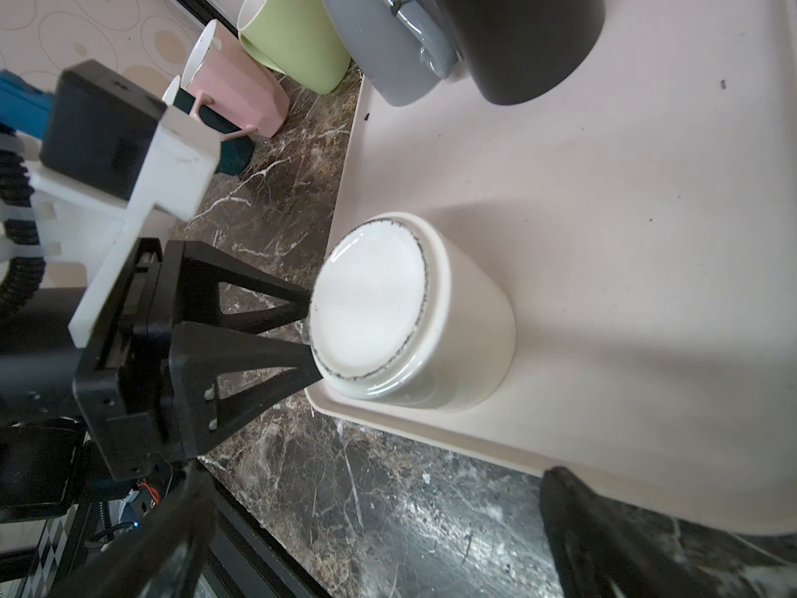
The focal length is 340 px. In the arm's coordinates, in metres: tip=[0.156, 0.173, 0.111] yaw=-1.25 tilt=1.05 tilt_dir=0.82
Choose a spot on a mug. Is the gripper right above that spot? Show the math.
Mug: pixel (400, 310)
Spot straight below the gripper: (498, 470)
Offset right in the image ≈ -0.004 m
Offset up in the image ≈ 0.056 m
Image right, in the arm's axes = (cos(yaw), sin(yaw)) = (cos(-1.25), sin(-1.25)) = (0.315, -0.949)
Image up, in the arm's axes = (-sin(yaw), cos(yaw)) = (0.949, 0.315)
Move = offset right * image right + offset up * image up = -0.004 * (0.315, -0.949) + 0.056 * (0.949, 0.315) = (0.052, 0.021) m
Target = tip + move = (0.156, 0.173) + (0.052, 0.021) = (0.208, 0.194) m
Length of the move = sqrt(0.052^2 + 0.021^2) = 0.056 m
Lined up (within 0.02 m)? 0.056 >= 0.02, so no
